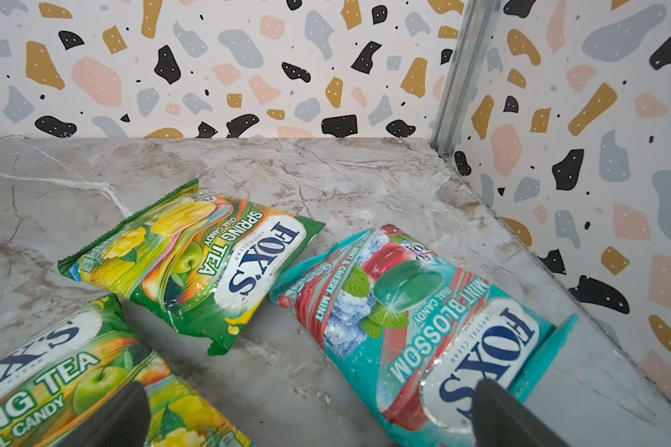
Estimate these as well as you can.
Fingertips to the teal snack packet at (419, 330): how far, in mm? 115 mm
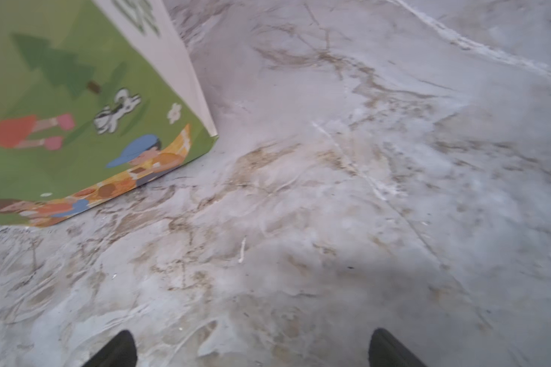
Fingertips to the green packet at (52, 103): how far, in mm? 149 mm
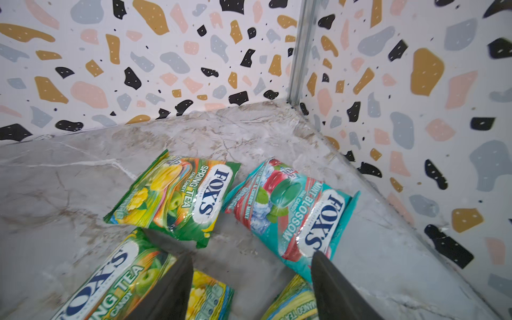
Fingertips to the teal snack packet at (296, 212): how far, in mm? 141 mm
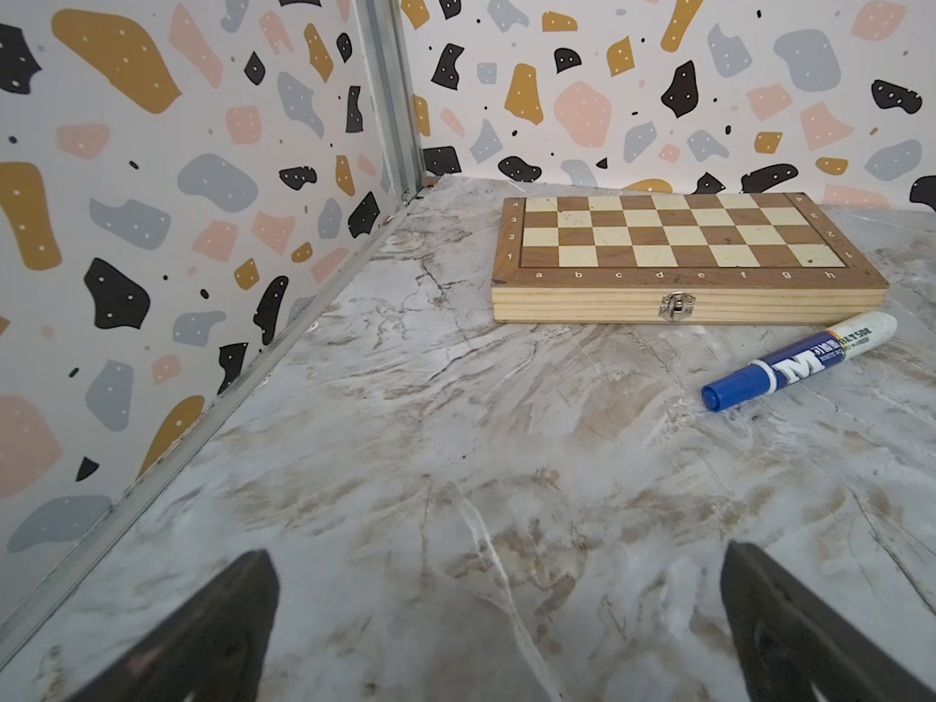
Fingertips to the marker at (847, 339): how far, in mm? 249 mm
